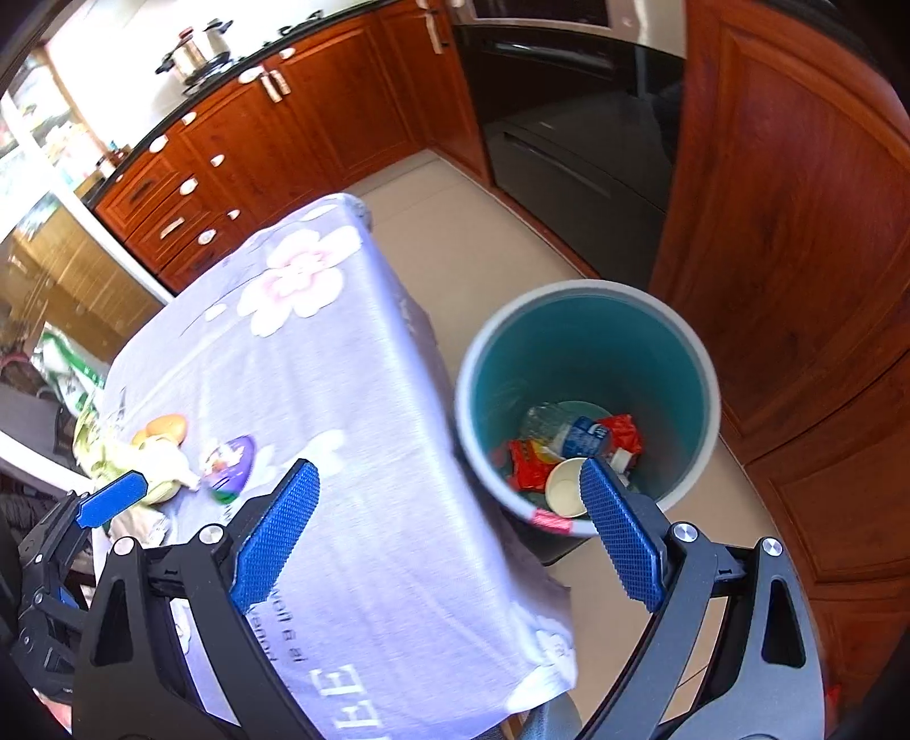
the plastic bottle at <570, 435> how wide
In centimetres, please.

5.9 centimetres

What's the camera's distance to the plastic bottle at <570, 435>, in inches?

16.7 inches

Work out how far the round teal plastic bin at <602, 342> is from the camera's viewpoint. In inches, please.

14.5 inches

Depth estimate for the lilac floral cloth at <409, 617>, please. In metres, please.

0.175 metres

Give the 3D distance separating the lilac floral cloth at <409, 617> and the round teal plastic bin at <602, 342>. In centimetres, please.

33.2 centimetres

